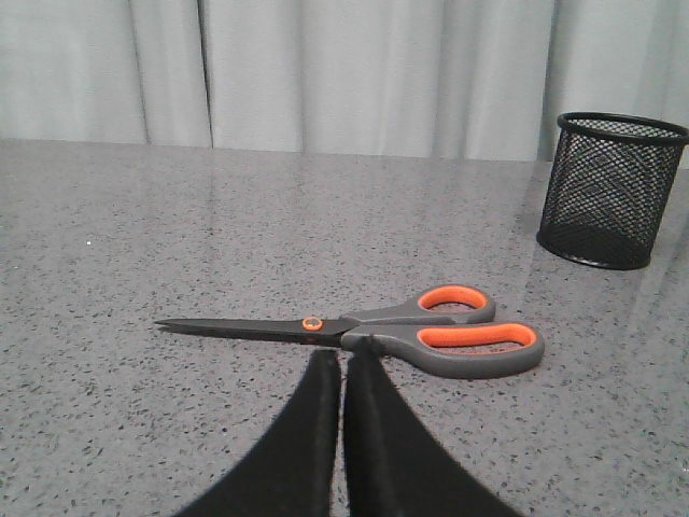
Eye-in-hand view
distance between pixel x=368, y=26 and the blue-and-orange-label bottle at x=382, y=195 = Not in the image.
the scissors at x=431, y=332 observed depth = 28 centimetres.
